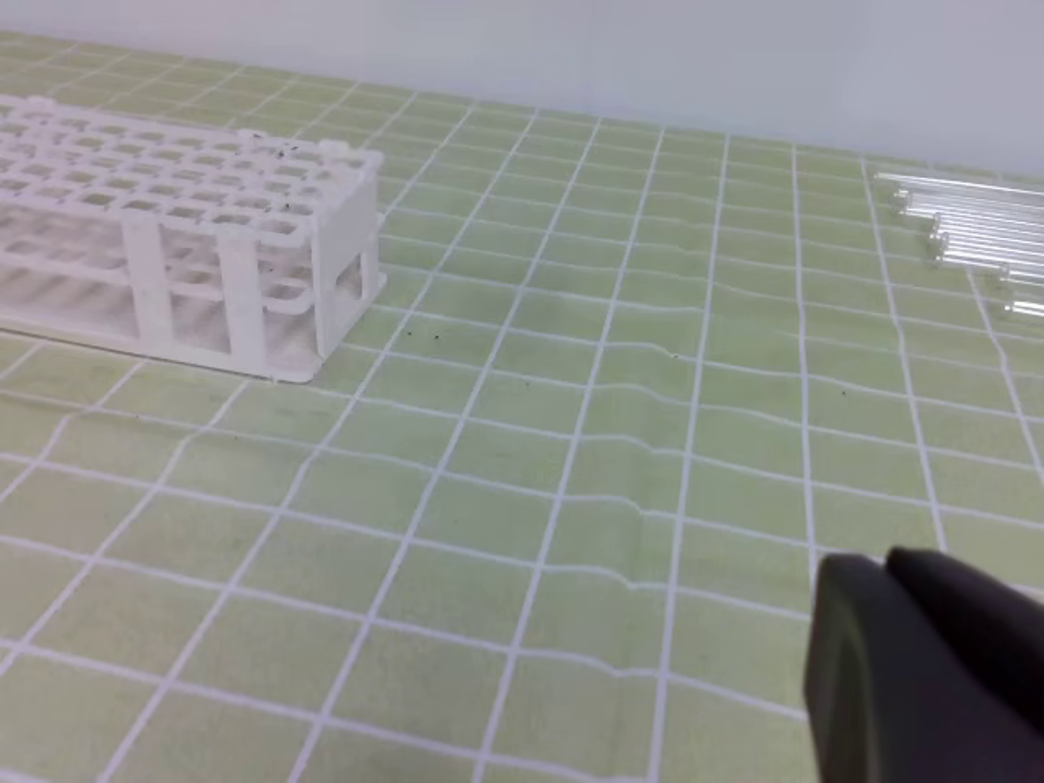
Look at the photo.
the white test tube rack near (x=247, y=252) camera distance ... 0.387 m
